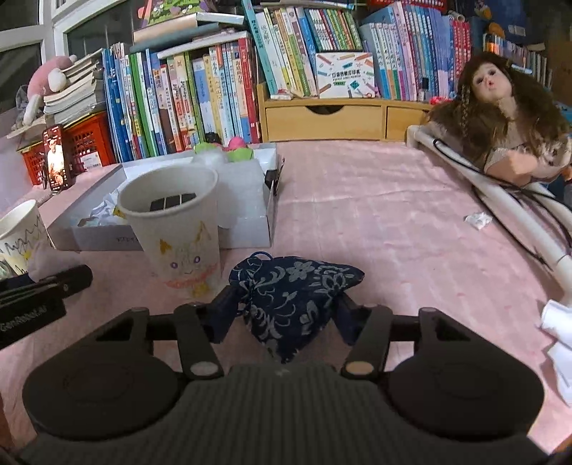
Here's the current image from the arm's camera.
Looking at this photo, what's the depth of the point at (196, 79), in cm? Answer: 49.7 cm
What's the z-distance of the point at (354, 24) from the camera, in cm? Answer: 42.9 cm
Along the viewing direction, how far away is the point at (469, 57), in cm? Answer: 39.2 cm
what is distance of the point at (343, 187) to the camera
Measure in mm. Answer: 331 mm
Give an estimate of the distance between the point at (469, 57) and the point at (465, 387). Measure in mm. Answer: 663 mm
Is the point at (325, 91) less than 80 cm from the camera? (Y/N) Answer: Y
